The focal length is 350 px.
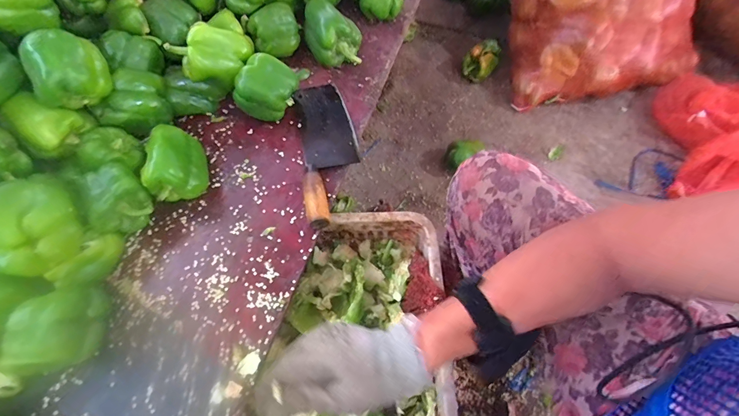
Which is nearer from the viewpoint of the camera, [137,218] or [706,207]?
[706,207]

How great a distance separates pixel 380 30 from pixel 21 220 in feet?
2.10

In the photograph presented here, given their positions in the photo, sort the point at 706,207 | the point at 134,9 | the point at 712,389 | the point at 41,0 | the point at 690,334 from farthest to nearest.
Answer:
the point at 134,9, the point at 41,0, the point at 690,334, the point at 706,207, the point at 712,389

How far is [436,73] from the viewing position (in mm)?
1114

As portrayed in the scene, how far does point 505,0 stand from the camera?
1.15 metres

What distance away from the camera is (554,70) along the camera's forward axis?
92.6 centimetres

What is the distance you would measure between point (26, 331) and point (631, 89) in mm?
1309

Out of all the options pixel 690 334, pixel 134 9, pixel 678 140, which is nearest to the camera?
pixel 690 334

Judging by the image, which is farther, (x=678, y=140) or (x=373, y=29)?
(x=678, y=140)

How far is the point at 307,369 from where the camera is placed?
0.937 feet

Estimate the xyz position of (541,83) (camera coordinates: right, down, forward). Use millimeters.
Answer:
(460, -333, 945)

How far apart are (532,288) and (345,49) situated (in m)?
0.52

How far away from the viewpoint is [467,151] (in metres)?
0.86

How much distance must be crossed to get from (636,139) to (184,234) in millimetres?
1094

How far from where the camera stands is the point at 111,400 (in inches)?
17.11

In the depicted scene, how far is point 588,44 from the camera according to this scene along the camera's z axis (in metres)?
0.87

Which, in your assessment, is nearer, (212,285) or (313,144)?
(212,285)

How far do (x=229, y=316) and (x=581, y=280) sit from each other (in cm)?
41.1

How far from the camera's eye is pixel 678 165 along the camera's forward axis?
88.3cm

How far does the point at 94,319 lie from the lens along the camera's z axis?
0.44 metres

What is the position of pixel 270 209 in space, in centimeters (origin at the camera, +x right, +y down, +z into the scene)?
(-15.1, 0.2, 53.9)

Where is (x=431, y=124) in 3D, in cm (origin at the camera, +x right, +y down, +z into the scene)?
(17.9, -24.0, 101.3)

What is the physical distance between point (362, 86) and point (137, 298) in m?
0.49
